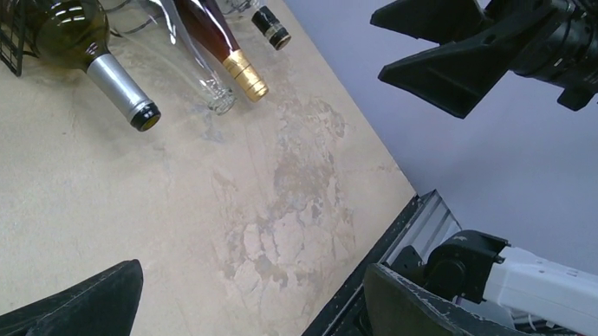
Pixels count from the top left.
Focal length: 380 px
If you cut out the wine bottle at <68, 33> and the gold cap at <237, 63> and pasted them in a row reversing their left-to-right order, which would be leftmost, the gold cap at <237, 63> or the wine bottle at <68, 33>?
the gold cap
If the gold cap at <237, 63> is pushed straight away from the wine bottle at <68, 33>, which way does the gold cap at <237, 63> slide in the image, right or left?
right
